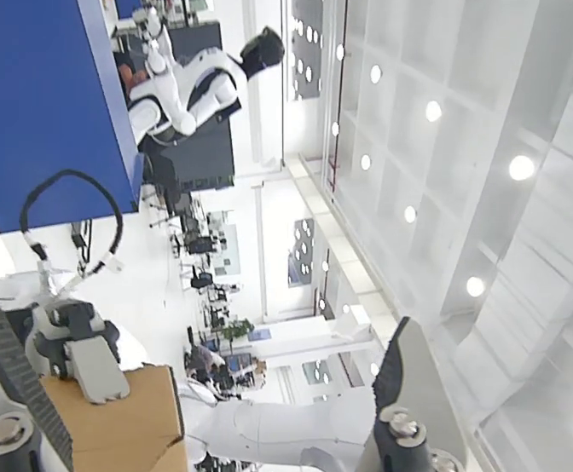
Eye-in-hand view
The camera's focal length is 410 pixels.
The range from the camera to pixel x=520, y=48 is 4.4m.
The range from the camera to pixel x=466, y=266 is 5.4m.
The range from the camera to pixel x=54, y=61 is 0.8m.
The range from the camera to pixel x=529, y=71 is 4.5m.
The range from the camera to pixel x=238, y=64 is 2.4m.
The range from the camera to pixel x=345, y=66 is 7.4m.
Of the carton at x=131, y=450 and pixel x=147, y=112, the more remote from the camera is pixel x=147, y=112.
